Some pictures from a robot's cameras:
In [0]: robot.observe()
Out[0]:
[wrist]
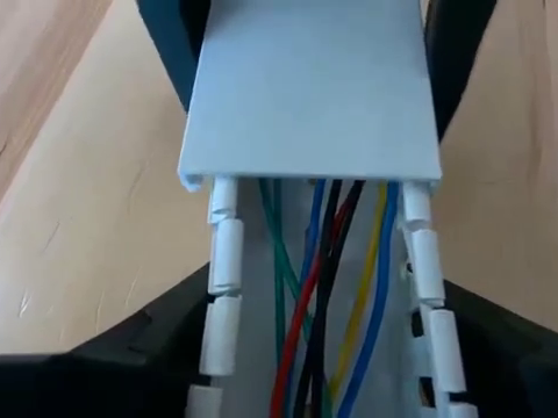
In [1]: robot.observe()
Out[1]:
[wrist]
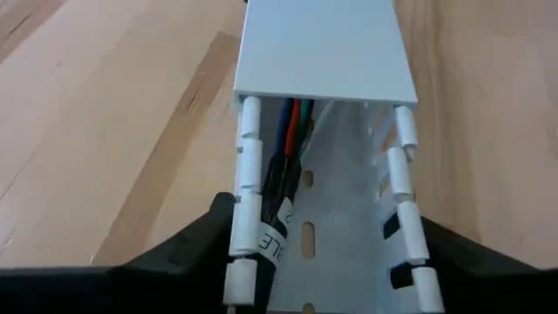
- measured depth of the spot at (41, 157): 13 centimetres
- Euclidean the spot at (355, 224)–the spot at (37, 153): 15 centimetres
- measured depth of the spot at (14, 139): 13 centimetres
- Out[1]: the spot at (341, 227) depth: 13 centimetres
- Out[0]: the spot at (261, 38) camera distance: 11 centimetres
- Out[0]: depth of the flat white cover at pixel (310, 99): 10 centimetres
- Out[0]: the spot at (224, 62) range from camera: 10 centimetres
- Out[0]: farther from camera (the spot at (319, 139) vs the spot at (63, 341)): the spot at (63, 341)
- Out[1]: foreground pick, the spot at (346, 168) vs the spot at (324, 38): the spot at (324, 38)
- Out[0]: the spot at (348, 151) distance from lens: 9 centimetres
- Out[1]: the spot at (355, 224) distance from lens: 13 centimetres
